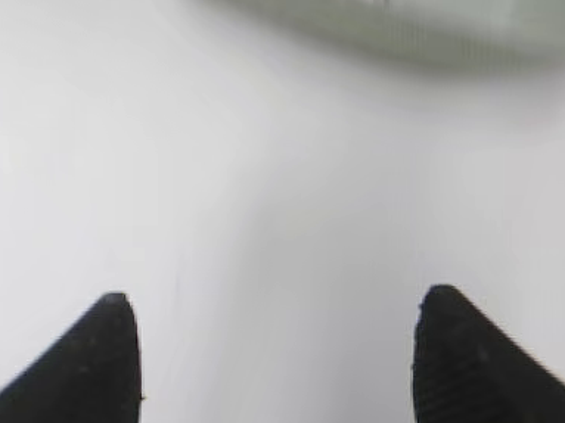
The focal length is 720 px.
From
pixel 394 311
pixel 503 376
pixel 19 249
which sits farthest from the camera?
pixel 394 311

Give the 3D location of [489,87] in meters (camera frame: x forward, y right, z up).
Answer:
(0.330, 0.094, 0.057)

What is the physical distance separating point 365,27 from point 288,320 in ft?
0.41

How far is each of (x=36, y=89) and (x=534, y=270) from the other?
23.2 centimetres

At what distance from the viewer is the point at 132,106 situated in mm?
296

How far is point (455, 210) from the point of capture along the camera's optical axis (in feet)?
1.07

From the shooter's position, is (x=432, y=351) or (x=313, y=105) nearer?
(x=432, y=351)

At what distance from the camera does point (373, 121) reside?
318 millimetres

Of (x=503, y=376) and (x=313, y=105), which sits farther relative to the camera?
(x=313, y=105)

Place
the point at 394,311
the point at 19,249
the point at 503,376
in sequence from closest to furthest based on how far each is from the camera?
the point at 503,376 < the point at 19,249 < the point at 394,311

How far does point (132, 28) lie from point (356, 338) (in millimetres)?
162

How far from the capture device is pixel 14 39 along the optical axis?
0.941ft

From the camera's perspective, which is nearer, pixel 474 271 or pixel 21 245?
pixel 21 245

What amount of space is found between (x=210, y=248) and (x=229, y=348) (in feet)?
0.14

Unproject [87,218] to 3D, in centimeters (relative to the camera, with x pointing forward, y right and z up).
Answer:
(29.3, -7.8, -0.3)

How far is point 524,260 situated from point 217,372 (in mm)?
148

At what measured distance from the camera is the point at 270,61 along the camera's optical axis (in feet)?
1.01

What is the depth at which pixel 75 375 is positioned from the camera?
0.295 feet

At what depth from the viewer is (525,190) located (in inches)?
13.13

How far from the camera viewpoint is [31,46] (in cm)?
28.8

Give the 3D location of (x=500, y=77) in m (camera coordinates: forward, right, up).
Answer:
(0.331, 0.100, 0.062)

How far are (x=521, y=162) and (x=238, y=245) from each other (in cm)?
13.7

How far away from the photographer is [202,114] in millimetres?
302
